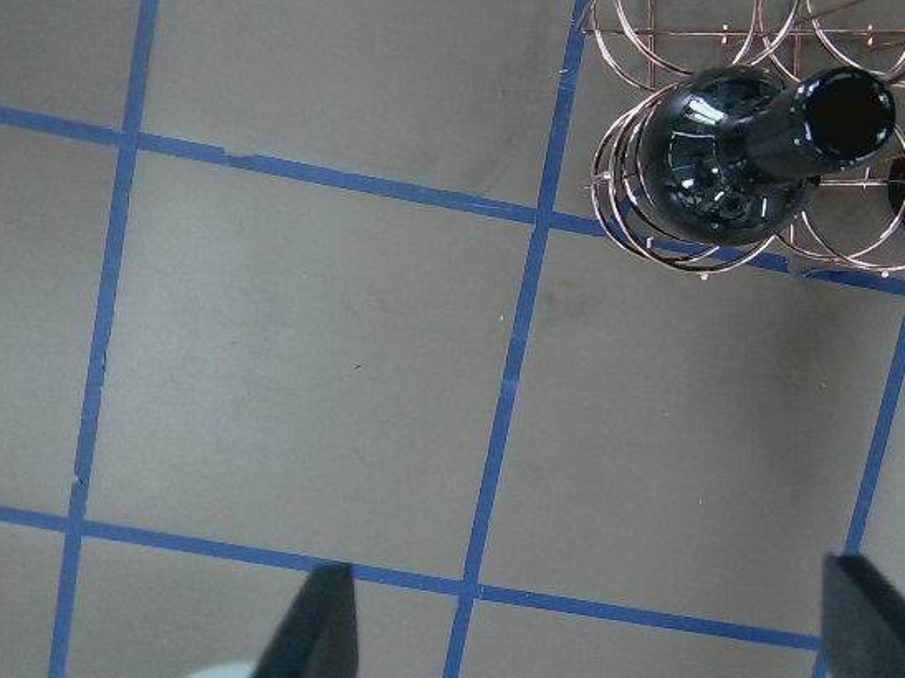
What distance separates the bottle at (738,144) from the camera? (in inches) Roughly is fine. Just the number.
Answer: 10
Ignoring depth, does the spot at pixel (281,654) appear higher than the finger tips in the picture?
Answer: no
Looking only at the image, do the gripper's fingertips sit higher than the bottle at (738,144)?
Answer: no
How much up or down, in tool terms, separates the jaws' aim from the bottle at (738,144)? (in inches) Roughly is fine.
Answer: 4 up
